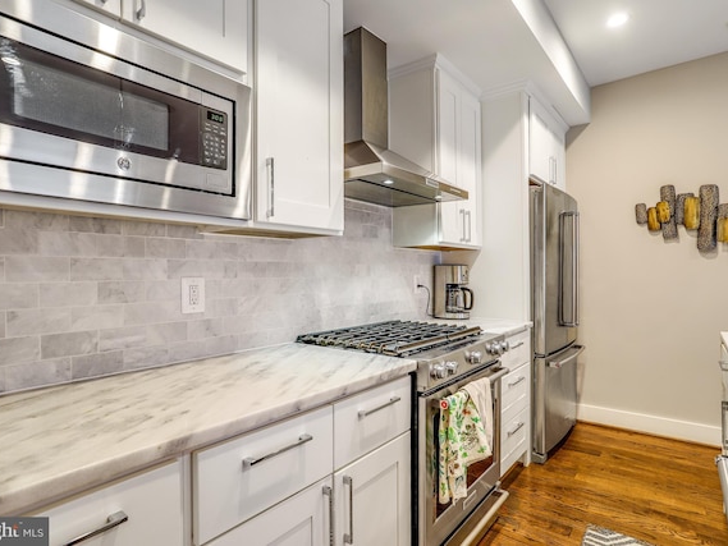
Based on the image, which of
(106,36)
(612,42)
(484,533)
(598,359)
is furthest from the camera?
(598,359)

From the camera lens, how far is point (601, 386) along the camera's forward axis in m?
3.49

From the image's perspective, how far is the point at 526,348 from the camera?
105 inches

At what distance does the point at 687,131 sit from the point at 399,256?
2511 millimetres

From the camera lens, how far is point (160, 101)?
116 centimetres

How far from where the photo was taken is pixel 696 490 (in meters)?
2.39

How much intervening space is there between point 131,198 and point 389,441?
3.62ft

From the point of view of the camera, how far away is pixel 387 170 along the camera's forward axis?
1.74m

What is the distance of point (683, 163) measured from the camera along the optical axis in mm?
3151

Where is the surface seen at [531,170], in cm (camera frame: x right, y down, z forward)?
(117, -71, 287)

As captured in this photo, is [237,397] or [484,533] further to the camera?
[484,533]

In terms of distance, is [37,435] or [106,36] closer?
[37,435]

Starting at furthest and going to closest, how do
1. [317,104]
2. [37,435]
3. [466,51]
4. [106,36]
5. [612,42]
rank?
[612,42] → [466,51] → [317,104] → [106,36] → [37,435]

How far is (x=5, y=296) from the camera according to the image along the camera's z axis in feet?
3.68

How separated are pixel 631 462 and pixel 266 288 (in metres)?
2.72

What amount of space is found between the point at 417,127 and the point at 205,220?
1.61 m

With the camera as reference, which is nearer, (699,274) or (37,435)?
(37,435)

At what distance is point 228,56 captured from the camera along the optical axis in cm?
131

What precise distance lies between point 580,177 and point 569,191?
0.46 ft

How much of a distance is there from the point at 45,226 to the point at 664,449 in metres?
3.85

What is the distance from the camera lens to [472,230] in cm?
281

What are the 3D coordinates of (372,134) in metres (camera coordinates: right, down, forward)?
(0.05, -0.72, 2.15)

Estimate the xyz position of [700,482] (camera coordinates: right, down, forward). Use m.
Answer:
(2.04, 1.27, 2.48)
